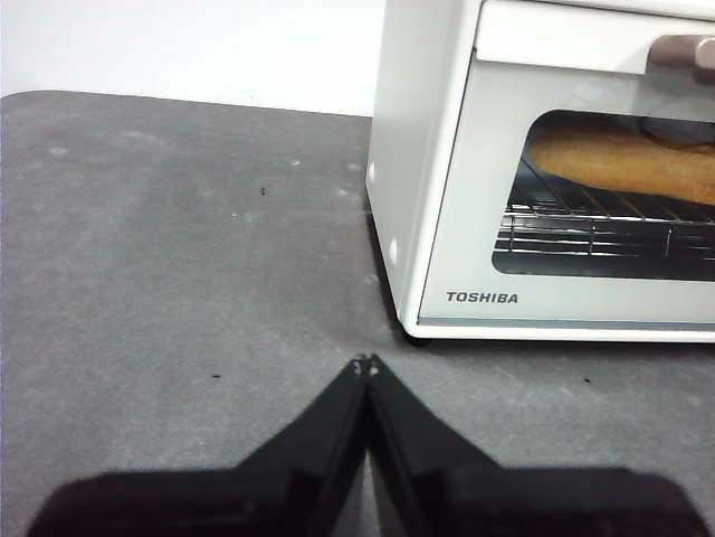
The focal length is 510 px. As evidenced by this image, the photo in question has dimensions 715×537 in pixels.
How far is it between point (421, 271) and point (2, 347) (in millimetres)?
227

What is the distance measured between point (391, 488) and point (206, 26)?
2.202 feet

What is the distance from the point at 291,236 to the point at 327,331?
0.389 ft

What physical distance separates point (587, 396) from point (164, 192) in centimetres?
36.5

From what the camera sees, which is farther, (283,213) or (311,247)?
(283,213)

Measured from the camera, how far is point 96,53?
2.089ft

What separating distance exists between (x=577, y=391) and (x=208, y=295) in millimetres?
233

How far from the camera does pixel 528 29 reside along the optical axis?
199 millimetres

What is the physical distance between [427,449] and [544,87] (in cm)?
18.4

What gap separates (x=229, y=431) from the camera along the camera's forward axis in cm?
24.5

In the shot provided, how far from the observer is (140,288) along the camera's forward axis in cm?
32.8

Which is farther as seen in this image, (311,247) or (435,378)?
(311,247)

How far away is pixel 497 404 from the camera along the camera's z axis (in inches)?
11.01

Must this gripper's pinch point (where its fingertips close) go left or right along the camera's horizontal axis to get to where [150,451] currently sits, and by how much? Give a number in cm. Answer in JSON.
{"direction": "left", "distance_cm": 9.9}

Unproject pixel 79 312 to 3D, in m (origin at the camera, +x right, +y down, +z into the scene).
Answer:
(-0.169, 0.026, 0.302)

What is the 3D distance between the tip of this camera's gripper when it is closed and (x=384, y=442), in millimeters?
31

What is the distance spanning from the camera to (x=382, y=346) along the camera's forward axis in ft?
1.011

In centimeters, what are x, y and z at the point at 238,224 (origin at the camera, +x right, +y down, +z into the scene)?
(-10.3, -3.6, 41.2)

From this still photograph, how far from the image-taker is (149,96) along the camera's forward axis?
671 mm

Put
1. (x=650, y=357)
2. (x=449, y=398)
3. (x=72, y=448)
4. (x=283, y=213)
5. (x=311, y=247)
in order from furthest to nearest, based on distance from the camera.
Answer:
(x=283, y=213)
(x=311, y=247)
(x=650, y=357)
(x=449, y=398)
(x=72, y=448)

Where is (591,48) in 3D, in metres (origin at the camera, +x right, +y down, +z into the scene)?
(0.092, -0.089, 0.207)

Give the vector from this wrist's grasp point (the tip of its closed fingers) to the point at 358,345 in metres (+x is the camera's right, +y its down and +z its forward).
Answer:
(-0.006, 0.016, 0.183)

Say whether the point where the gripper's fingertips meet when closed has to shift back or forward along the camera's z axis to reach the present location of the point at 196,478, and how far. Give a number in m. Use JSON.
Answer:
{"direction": "back", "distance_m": 0.067}

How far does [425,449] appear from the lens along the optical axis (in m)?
0.083

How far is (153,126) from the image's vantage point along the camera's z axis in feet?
1.896

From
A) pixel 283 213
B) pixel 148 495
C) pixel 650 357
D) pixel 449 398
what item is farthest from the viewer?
pixel 283 213

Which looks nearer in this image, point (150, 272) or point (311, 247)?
point (150, 272)
